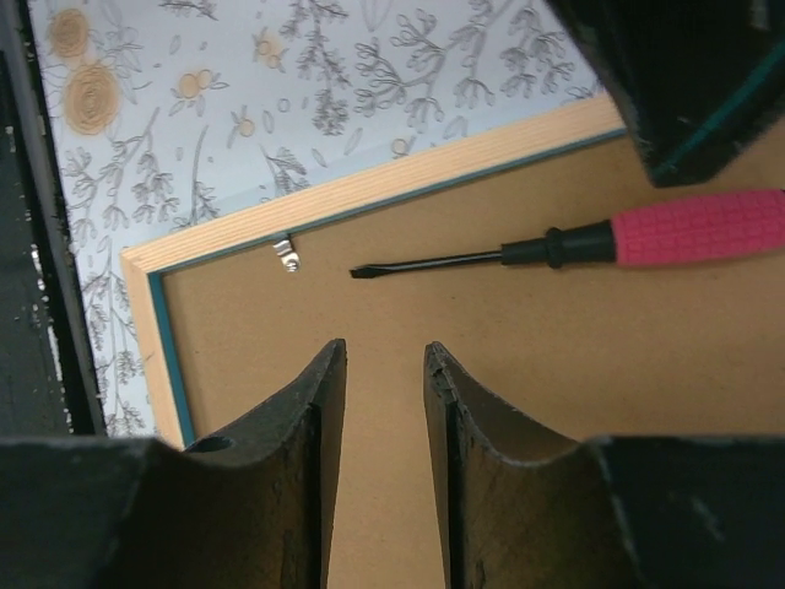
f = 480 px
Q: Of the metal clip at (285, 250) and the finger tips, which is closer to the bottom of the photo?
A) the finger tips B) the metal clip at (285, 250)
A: A
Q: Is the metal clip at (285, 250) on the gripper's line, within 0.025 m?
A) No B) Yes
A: A
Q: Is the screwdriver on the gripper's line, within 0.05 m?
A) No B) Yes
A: A
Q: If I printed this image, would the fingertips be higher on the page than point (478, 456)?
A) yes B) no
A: A
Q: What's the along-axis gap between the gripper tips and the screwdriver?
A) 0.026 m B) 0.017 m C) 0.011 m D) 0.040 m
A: D
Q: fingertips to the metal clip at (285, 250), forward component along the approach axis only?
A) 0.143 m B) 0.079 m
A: B
